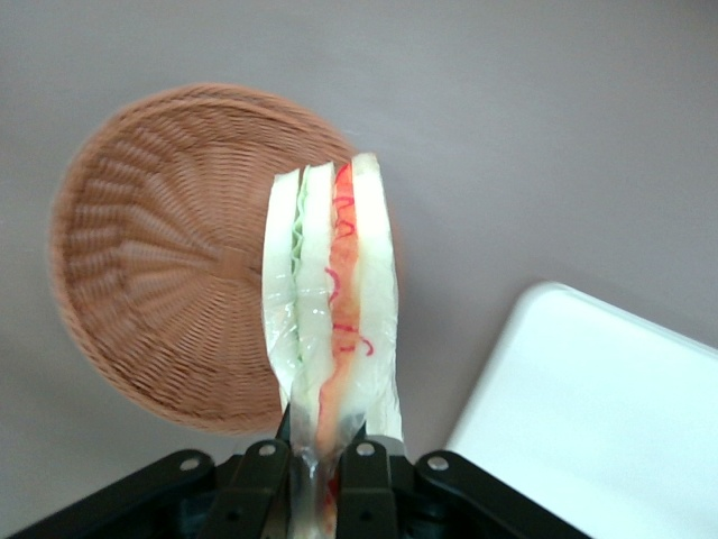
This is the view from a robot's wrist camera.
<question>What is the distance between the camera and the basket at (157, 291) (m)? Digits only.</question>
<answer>0.405</answer>
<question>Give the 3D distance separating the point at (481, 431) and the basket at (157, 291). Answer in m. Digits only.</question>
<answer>0.344</answer>
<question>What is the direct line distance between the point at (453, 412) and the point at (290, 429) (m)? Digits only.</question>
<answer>0.341</answer>
